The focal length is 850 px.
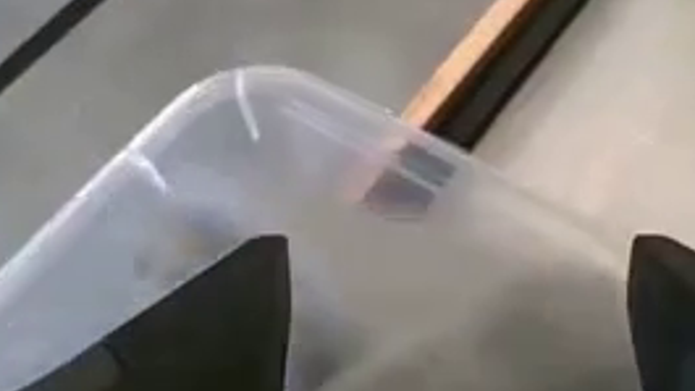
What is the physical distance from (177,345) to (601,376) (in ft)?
0.944

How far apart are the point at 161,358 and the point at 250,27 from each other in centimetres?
166.9

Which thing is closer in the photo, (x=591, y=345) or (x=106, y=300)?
(x=106, y=300)

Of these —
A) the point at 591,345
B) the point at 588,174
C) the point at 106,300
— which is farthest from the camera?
the point at 588,174

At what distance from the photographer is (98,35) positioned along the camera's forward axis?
69.73 inches

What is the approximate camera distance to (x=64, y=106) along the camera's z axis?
167.8 cm

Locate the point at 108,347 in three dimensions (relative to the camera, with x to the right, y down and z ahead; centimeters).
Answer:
(-2.0, 1.3, 7.5)

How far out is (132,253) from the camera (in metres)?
0.261

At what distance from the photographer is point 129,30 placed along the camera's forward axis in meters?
1.762

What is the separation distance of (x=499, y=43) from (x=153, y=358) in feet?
1.239

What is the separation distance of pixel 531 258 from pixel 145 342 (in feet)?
0.986

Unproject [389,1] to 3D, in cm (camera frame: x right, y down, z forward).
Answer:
(8.4, -38.5, 166.1)

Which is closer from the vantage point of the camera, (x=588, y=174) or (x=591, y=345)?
(x=591, y=345)

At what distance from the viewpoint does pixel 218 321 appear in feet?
0.261

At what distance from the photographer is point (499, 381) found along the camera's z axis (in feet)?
1.099

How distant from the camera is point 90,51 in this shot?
1750mm

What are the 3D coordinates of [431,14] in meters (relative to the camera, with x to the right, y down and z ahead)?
(0.164, -0.351, 1.622)

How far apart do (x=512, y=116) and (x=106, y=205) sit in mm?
227

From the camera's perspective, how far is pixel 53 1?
6.084 ft

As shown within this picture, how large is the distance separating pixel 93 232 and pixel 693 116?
0.281 m

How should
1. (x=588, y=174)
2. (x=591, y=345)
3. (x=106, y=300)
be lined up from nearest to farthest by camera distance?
(x=106, y=300)
(x=591, y=345)
(x=588, y=174)

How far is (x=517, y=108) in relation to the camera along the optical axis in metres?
0.417
